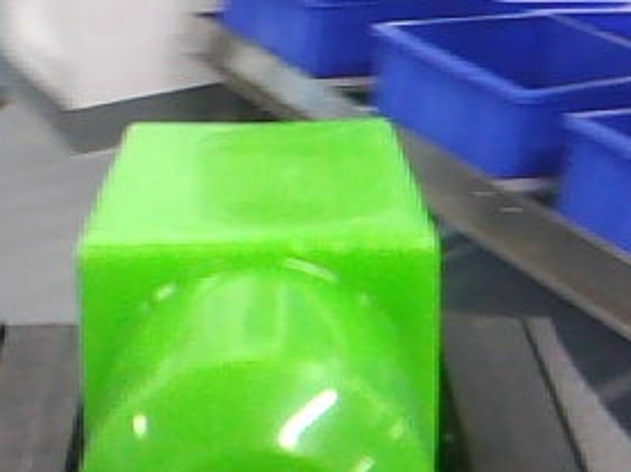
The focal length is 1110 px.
> Give the depth of the surface at (419, 269) relative to the camera.
[A] 43 mm
[B] 94 mm
[B]
> How far from the green block at (256, 333) is the surface at (28, 179)?
[A] 1505 mm
[B] 2532 mm
[B]
> how about the green block at (256, 333), is it farther than 100 mm from the camera
[A] Yes
[B] No
[B]
> Find the depth of the surface at (220, 455).
[A] 126 mm
[B] 291 mm
[C] 83 mm
[D] 191 mm
[C]
> From this vantage point, how far off is the surface at (611, 186)?
[A] 7097 mm
[B] 3325 mm
[C] 15146 mm
[D] 1558 mm
[D]
> How far is the surface at (186, 380) from me, looking through this camera?
[A] 40 mm
[B] 177 mm
[C] 84 mm
[D] 19 mm
[C]
